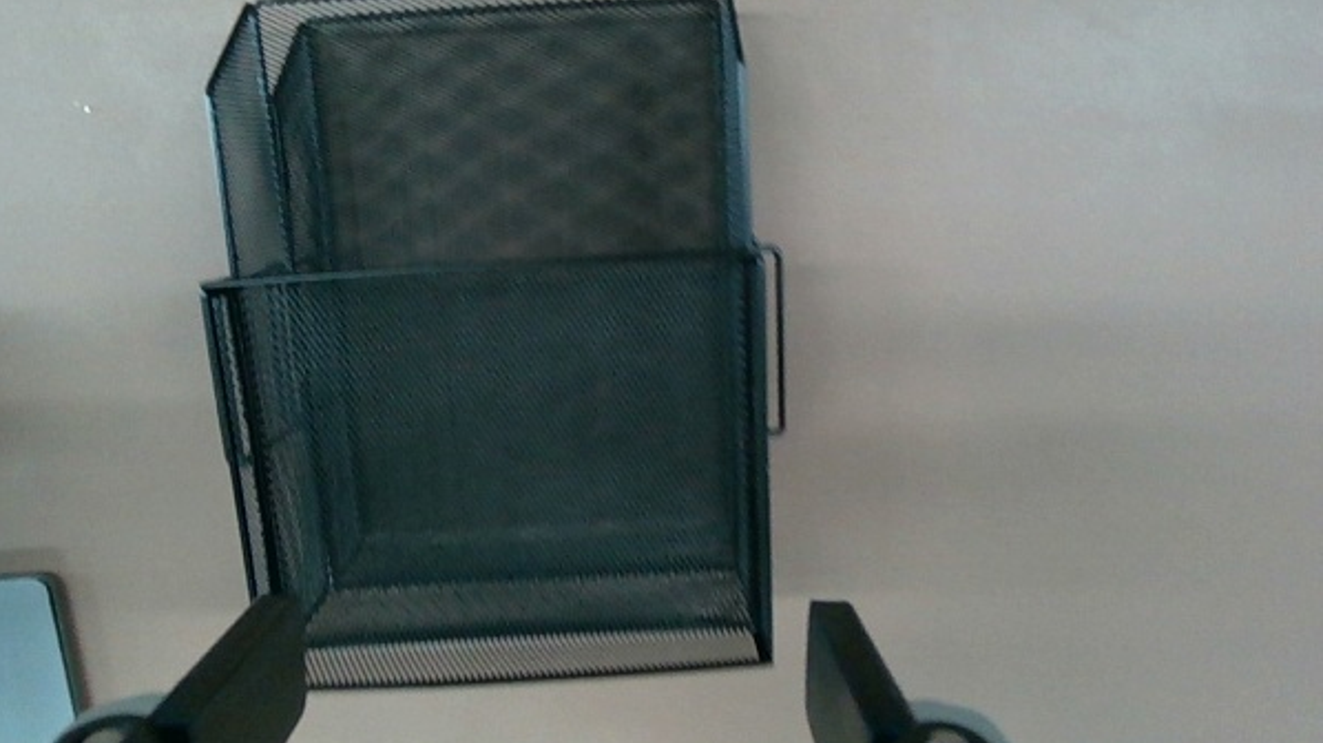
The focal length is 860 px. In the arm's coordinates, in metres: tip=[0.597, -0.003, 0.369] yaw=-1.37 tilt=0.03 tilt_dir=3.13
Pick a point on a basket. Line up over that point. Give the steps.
Basket: at (507, 332)
Spot straight below the gripper: (600, 324)
Offset right in the image ≈ -0.056 m
Offset up in the image ≈ -0.005 m
Image right, in the arm's axes = (cos(yaw), sin(yaw)) = (cos(-1.37), sin(-1.37)) = (0.199, -0.980)
Image up, in the arm's axes = (-sin(yaw), cos(yaw)) = (0.980, 0.199)
Move = offset right × image right + offset up × image up = -0.056 × (0.199, -0.980) + (-0.005) × (0.980, 0.199) = (-0.016, 0.054) m
New position = tip + move = (0.597, -0.003) + (-0.016, 0.054) = (0.581, 0.051) m
Distance to move = √((-0.016)² + 0.054²) = 0.056 m
Lined up before the move (within 0.02 m)? 0.056 ≥ 0.02, so no
